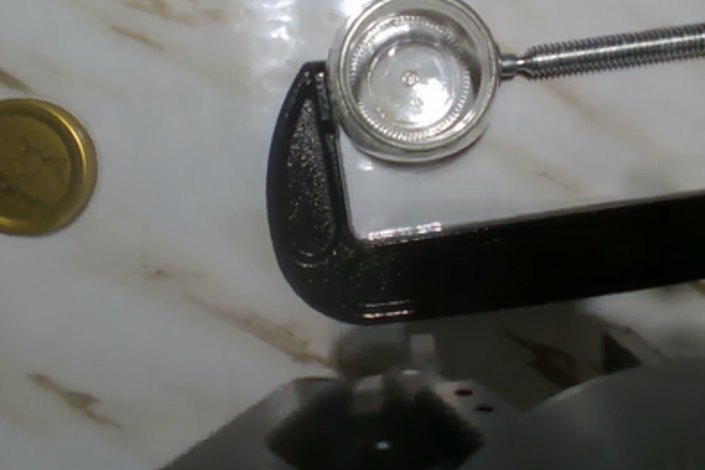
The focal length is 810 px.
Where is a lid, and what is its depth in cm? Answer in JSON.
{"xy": [22, 167], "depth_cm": 41.8}
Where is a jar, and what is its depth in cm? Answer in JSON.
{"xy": [413, 74], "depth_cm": 42.5}
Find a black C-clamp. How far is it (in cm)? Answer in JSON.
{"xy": [551, 248], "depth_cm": 42.1}
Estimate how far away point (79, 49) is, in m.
0.43
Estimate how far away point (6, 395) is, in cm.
43.8
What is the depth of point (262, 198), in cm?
43.2
